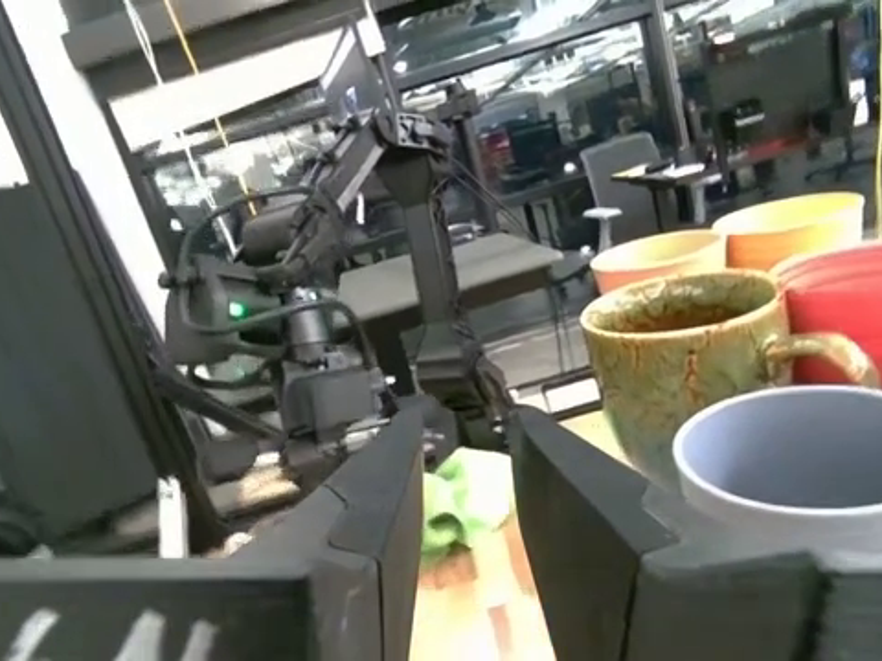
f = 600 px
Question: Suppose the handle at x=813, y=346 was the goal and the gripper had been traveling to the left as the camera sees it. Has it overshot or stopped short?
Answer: Overshot

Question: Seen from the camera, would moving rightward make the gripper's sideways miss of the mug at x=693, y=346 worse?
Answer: No

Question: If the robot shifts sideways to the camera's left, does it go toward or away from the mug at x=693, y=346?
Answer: Away from

